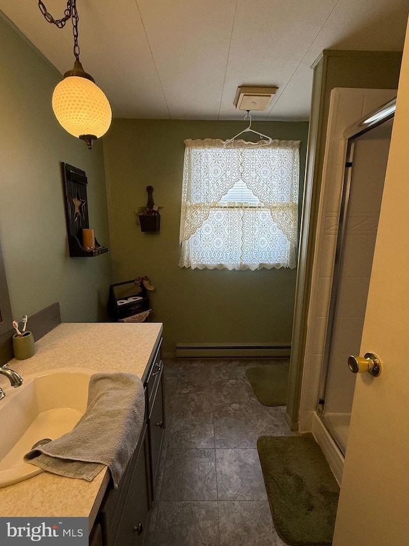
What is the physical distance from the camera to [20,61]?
118cm

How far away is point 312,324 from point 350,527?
941 mm

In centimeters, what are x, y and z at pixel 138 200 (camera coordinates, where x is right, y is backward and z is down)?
(-62, -239, -68)

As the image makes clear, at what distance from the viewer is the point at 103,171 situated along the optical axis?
7.53ft

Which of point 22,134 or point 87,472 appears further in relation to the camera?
point 22,134

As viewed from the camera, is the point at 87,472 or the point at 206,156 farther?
the point at 206,156

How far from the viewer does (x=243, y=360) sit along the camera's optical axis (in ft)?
8.77

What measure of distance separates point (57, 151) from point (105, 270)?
1051 mm

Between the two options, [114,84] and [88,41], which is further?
[114,84]

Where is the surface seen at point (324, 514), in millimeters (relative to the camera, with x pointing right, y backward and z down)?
(600, -1269, 1209)

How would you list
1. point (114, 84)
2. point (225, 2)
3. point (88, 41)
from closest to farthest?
point (225, 2) < point (88, 41) < point (114, 84)

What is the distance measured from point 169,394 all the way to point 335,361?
1.35m

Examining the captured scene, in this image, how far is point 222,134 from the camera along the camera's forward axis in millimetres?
2301

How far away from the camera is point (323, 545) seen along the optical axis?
3.83 ft

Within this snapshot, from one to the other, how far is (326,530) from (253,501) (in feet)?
1.15

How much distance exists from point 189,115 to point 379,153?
150 centimetres

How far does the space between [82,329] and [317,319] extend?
55.6 inches

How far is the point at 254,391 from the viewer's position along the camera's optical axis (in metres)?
2.20

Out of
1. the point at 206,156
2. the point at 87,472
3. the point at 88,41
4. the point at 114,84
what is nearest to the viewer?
the point at 87,472

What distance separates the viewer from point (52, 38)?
1.23 meters

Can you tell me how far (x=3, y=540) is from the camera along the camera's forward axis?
51 cm

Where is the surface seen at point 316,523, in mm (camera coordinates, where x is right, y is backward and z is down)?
(545, -1232, 1218)

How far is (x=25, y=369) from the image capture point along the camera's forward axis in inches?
40.9
